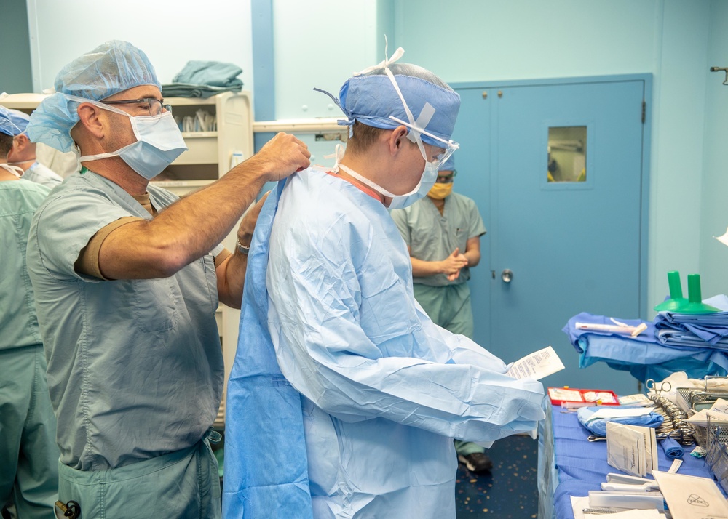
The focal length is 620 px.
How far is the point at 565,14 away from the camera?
384cm

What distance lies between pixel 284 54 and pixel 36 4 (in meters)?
1.62

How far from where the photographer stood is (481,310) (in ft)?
13.5

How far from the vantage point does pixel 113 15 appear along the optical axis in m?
3.77

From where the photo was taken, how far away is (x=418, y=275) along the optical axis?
324 centimetres

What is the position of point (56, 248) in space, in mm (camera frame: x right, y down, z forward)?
(-607, -21, 1227)

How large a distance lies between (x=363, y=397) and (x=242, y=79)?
9.83ft

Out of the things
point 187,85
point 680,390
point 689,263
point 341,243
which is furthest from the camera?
point 689,263

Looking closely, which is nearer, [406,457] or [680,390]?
[406,457]

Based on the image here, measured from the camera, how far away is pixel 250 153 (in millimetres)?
3551

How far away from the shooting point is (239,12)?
3654 millimetres

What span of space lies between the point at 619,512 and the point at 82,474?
1.16 metres

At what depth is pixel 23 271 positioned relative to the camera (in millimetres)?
2240

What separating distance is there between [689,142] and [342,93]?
314 cm

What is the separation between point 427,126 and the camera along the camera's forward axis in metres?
1.28

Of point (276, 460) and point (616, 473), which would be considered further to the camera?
point (616, 473)

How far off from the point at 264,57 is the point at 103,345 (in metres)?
2.66

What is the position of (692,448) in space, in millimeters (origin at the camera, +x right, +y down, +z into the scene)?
(900, 517, 1702)

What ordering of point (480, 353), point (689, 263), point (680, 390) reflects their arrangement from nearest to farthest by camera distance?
point (480, 353)
point (680, 390)
point (689, 263)

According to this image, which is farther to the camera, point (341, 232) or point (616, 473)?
point (616, 473)

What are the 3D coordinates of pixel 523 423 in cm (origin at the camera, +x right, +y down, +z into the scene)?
(31, 31, 119)

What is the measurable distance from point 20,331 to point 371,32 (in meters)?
2.37

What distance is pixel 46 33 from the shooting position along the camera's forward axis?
12.6 ft
